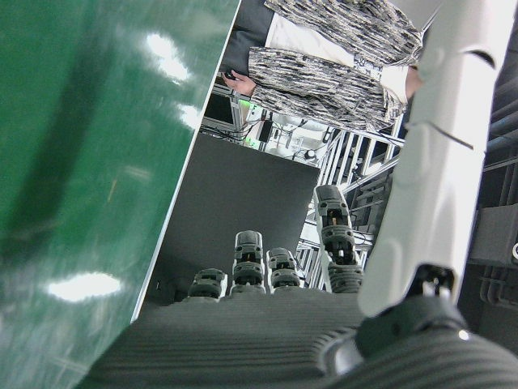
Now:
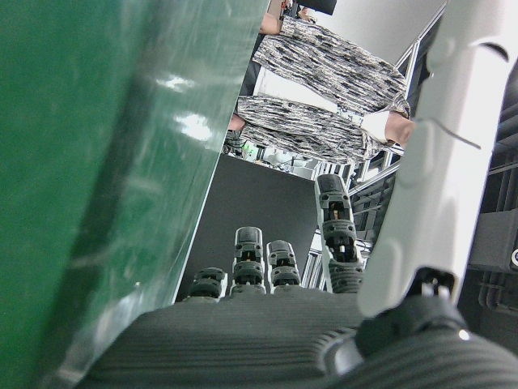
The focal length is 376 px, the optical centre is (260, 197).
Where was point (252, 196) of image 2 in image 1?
[245, 181]
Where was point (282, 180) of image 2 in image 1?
[276, 164]
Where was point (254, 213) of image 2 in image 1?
[248, 198]
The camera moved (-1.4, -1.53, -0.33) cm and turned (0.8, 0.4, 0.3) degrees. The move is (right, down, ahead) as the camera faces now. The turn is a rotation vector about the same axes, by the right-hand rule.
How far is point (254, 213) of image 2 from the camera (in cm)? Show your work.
Same point in image 1: (248, 198)
Lens distortion: small
Without the rotation = (248, 198) rotated by (-0.8, -0.4, -0.3) degrees = (245, 203)
Shift in y = 203 - 213 = -10 px
Pixels from centre = 203 - 197 = 6 px
Depth = (focal length * move down - pixels from centre * move ahead) / shift = (376 * (-1.53) - 6 * (-0.33)) / (-10) = (-575.28 - (-1.98)) / (-10) = -573.3 / (-10) = 57.3 cm
